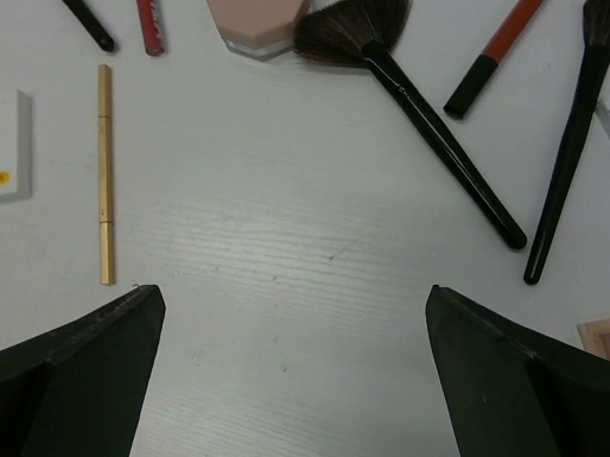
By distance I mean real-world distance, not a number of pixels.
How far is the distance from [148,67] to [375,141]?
0.535 ft

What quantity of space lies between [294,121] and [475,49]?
0.386ft

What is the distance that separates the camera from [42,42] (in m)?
0.332

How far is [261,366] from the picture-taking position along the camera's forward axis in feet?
0.875

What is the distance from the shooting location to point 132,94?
1.028 ft

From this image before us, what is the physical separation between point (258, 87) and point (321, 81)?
1.60 inches

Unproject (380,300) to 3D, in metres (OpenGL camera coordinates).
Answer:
(0.042, -0.041, -0.265)

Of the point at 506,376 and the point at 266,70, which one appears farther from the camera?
the point at 266,70

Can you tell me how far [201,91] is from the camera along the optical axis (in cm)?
30.6

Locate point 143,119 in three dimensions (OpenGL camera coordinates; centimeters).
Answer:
(-10.8, 7.3, -30.8)

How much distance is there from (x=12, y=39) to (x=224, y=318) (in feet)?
0.866

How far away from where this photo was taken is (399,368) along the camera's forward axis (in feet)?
0.841

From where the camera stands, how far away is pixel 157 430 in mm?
268

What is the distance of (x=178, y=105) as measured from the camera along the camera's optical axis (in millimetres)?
307

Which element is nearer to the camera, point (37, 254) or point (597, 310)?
point (597, 310)

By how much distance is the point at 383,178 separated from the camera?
0.278 m

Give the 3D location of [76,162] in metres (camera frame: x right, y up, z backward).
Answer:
(-0.154, 0.045, -0.309)

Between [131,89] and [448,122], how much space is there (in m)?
0.209

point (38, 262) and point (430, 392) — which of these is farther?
point (38, 262)

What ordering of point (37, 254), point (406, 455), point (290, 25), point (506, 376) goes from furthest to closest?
point (37, 254) → point (290, 25) → point (406, 455) → point (506, 376)

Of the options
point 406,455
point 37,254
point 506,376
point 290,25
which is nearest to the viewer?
point 506,376

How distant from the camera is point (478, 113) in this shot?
0.912ft

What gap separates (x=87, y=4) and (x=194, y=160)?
0.500 ft
